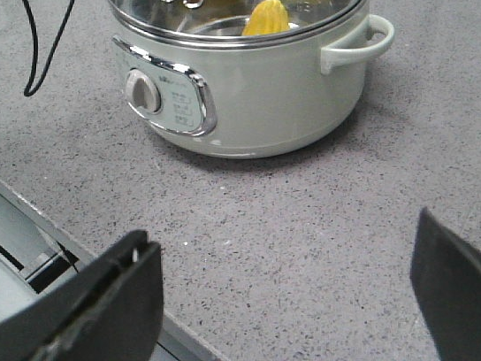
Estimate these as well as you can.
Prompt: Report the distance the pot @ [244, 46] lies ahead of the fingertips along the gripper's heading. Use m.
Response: 0.225

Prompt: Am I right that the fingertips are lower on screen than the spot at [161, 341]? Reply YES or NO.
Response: NO

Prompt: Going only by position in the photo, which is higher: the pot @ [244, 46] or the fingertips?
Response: the pot @ [244, 46]

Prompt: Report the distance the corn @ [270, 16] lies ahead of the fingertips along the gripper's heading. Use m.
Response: 0.374

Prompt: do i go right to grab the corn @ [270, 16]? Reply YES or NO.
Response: NO

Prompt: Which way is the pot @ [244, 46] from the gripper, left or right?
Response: left

